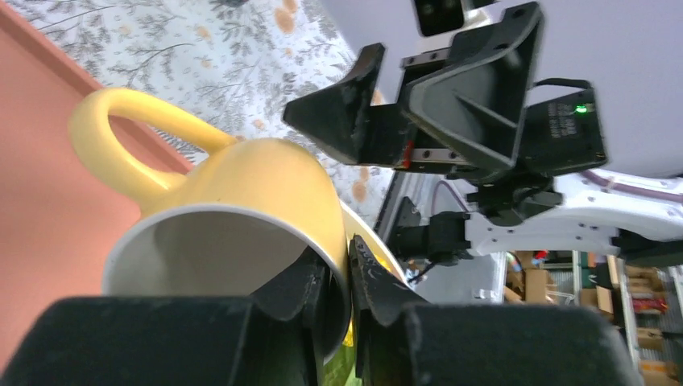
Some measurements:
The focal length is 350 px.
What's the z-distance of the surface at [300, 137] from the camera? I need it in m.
0.529

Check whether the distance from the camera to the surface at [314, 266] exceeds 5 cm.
yes

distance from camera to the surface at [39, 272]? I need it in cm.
27.3

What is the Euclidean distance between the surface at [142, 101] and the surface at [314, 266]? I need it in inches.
3.2

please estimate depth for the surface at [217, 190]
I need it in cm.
10.1

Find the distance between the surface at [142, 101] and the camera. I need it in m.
0.119

